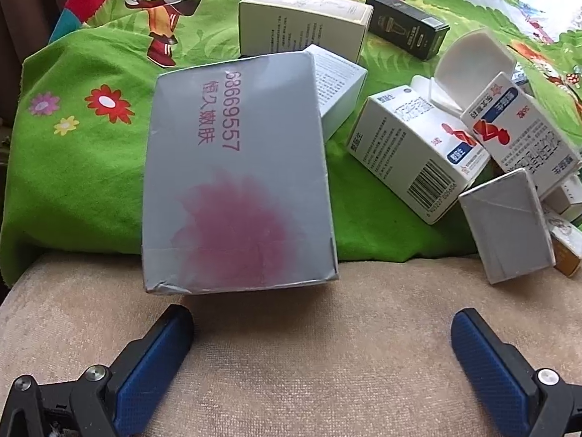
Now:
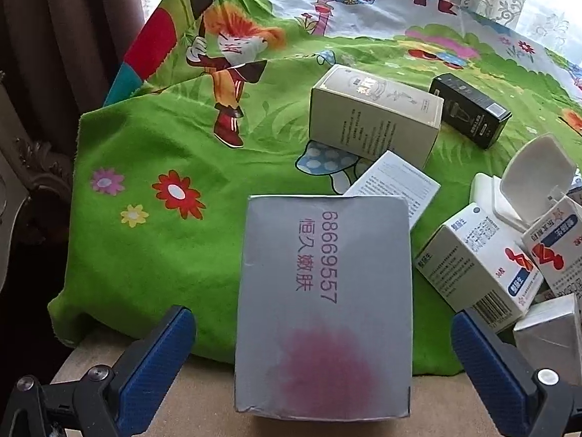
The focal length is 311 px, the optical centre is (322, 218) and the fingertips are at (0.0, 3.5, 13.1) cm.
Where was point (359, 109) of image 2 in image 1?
[285, 15]
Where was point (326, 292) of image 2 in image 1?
[228, 141]
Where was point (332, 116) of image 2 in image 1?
[260, 26]
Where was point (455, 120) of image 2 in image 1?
[391, 34]
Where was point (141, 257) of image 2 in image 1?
[68, 160]
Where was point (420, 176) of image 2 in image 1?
[345, 63]
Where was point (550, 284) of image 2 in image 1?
[497, 161]
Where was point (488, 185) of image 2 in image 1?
[425, 84]
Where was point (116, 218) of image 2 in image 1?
[49, 132]
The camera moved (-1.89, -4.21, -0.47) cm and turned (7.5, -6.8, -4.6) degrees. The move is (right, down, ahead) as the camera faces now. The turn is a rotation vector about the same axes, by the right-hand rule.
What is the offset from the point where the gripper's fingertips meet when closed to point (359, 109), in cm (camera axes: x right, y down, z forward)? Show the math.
Match in image 1: (285, 15)
Lens distortion: too large to triangulate
Depth by eye ≈ 21.1 cm
Right of the camera ≈ 2.7 cm
Down from the camera ≈ -7.8 cm
From the fingertips = (right, down, depth) − fingertips = (2.7, -7.8, 21.1) − (0.0, 3.5, 13.1) = (2.7, -11.3, 8.0) cm
Between the fingers? no
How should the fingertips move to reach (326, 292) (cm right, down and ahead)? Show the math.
Match in image 1: (228, 141)
Lens distortion: small
Without the rotation = (228, 141) rotated by (-7.5, 6.8, 4.6) degrees = (273, 179)
Parallax in y = 179 − 292 = -113 px
Pixels from centre = 179 − 218 = -39 px
Depth = (focal length × move down − pixels from centre × move ahead) ÷ parallax = (311 × (-4.21) − (-39) × (-0.47)) ÷ (-113) = (-1309.31 − 18.33) ÷ (-113) = -1327.64 ÷ (-113) = 11.7 cm
Right of the camera = (x − centre x) × depth ÷ focal length = (326 − 322) × 11.7 ÷ 311 = 0.2 cm
Down from the camera = (y − centre y) × depth ÷ focal length = (292 − 218) × 11.7 ÷ 311 = 2.8 cm
From the fingertips = (right, down, depth) − fingertips = (0.2, 2.8, 11.7) − (0.0, 3.5, 13.1) = (0.2, -0.7, -1.4) cm
Between the fingers? yes
